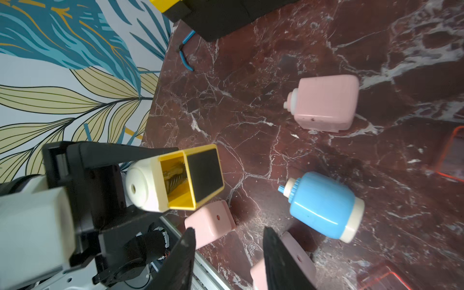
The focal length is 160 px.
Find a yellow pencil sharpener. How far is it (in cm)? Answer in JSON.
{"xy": [174, 180], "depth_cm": 17.5}
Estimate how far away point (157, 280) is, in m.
0.060
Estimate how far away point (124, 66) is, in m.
0.514
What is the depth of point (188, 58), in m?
0.466
